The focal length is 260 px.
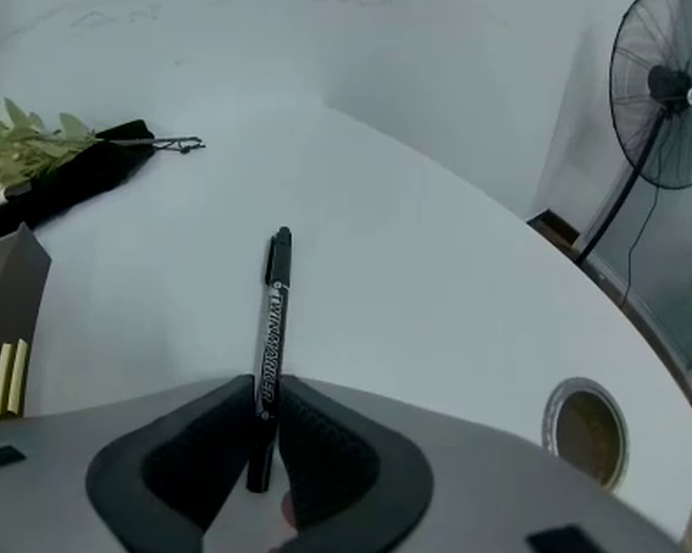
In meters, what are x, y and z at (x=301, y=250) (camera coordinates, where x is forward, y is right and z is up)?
(0.179, -0.030, 0.018)

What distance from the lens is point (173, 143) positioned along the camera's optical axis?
256mm

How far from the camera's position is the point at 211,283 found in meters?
0.151

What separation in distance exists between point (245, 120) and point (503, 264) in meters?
0.361

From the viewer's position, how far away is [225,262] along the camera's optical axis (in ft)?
0.535

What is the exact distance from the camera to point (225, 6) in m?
0.220

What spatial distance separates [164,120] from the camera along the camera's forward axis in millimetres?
278

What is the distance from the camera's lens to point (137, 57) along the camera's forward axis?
0.656 ft

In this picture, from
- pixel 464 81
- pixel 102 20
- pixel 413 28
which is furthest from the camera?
pixel 464 81

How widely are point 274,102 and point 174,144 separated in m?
0.186

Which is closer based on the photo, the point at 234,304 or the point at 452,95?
the point at 234,304

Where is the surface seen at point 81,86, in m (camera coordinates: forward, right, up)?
(0.176, -0.326, 0.247)

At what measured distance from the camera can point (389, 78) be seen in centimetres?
43.8

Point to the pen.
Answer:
(273, 299)

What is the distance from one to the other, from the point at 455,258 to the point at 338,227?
8.8 cm

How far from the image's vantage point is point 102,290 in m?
0.129

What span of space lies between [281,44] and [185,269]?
0.371 m

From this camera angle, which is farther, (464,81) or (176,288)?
(464,81)
